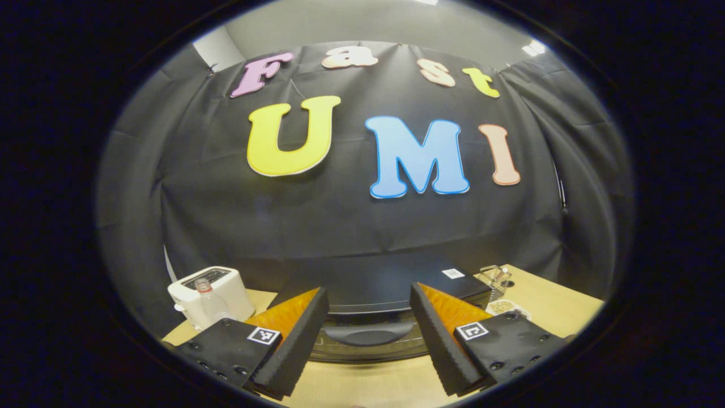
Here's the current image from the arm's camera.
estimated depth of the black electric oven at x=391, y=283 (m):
0.285
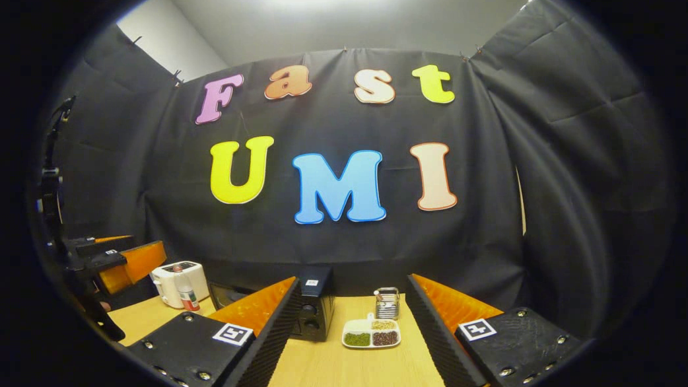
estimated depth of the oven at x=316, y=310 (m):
0.438
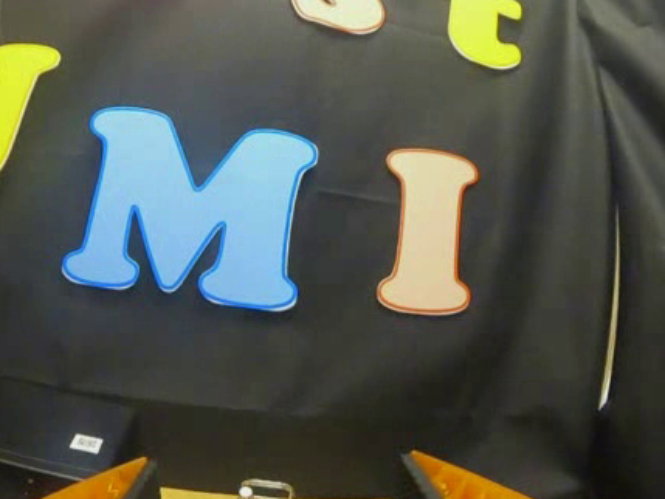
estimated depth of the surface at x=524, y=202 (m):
0.898
